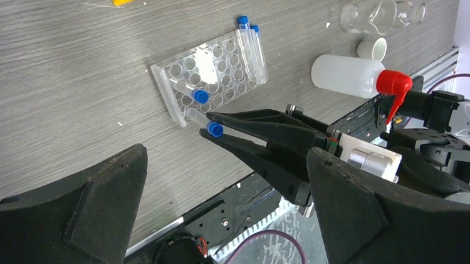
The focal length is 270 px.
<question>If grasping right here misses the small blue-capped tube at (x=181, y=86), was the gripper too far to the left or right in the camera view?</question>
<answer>right</answer>
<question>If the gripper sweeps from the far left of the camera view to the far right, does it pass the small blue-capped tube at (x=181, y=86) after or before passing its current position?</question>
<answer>before</answer>
